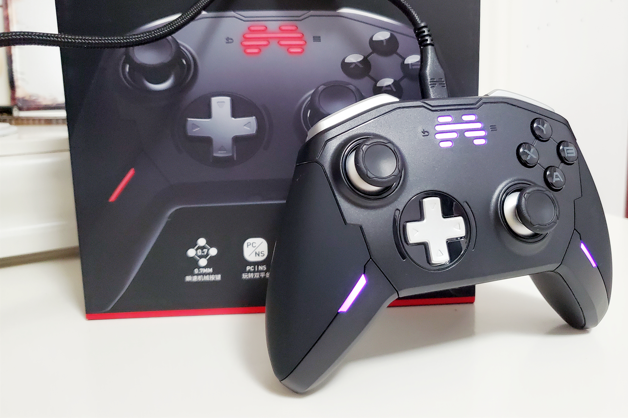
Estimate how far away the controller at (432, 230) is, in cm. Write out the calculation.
Endpoints: (273, 252), (611, 252)
Real size: about 13.8 cm
Size in pixels = 611 - 273 = 338 px
Focal length: about 530 px
Distance from the camera = focal length * real size / size in pixels = 530 * 13.8 / 338 = 21.6 cm
